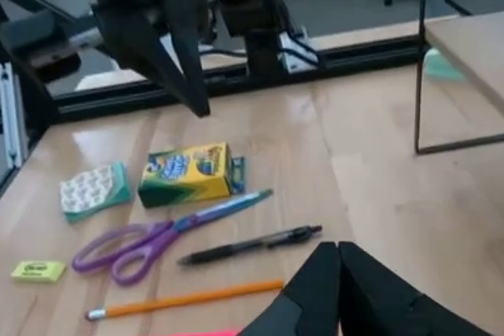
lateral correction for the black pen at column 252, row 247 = left
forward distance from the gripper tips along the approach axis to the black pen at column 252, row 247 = 25.1 cm
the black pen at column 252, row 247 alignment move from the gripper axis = 5.2 cm left; 13.7 cm down
